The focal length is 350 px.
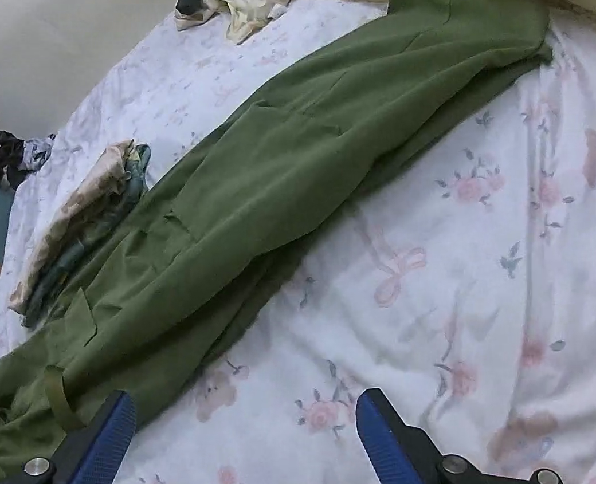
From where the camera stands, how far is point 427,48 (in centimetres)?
30.2

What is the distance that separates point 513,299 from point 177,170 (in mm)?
369

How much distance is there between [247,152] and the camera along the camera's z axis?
0.348 m

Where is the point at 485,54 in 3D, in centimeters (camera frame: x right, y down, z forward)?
(17.4, -17.7, 25.6)

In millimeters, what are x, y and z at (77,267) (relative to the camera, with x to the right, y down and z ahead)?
(-313, 26, 436)

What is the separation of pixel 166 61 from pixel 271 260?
784mm

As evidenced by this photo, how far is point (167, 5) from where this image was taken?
47.39 inches

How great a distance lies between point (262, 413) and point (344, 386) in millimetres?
65

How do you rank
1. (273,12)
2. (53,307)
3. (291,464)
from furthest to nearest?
(273,12)
(53,307)
(291,464)

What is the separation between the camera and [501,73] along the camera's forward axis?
0.261 metres

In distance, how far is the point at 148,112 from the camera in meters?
0.602

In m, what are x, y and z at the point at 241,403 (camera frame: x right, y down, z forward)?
(-0.040, 0.119, 0.240)

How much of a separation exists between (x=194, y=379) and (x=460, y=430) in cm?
21.2

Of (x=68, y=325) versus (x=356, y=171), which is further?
(x=68, y=325)

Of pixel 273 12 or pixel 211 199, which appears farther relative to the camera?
pixel 273 12

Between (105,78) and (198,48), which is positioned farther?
(105,78)

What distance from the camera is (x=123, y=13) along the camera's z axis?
1.124 m

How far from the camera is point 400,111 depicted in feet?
0.846

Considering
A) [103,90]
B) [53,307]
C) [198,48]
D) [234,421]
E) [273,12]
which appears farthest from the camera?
[103,90]

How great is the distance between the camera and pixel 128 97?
777 mm

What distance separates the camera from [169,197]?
1.290 feet

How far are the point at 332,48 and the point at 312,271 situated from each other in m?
0.291

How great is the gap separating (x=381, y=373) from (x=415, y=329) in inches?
1.36
